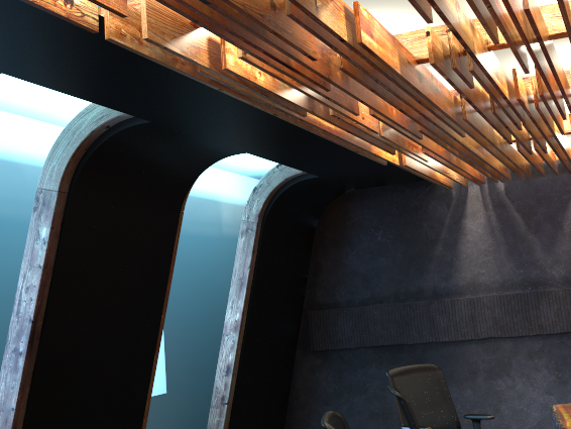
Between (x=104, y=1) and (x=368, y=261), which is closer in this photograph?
(x=104, y=1)

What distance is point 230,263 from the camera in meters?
11.1

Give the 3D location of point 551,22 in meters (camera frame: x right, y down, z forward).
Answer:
(1.47, -1.06, 4.80)

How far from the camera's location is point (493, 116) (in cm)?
634

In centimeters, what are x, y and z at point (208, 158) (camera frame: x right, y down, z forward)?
(-63, -45, 720)

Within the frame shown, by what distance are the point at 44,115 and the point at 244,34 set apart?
13.8 feet

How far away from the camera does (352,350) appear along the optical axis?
1025 centimetres

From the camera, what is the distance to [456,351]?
9.81 metres

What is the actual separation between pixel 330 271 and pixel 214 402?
2.19 m

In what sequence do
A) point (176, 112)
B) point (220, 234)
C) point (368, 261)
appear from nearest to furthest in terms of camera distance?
point (176, 112) < point (368, 261) < point (220, 234)

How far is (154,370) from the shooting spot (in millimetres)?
7528

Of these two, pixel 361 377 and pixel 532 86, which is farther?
pixel 361 377

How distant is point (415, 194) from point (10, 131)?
467 centimetres

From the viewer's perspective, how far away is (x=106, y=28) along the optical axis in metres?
3.70

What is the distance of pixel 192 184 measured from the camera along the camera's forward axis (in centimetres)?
742

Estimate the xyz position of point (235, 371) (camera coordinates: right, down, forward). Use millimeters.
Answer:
(-494, 1540, 9036)

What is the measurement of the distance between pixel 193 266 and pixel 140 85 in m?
5.41

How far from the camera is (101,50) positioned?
423 cm

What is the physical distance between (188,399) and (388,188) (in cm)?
320

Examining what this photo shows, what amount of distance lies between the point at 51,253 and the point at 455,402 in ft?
17.6

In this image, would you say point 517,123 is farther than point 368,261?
No

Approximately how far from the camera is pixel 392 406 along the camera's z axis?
1004 centimetres

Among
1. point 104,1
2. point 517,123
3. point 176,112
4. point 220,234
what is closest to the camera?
point 104,1
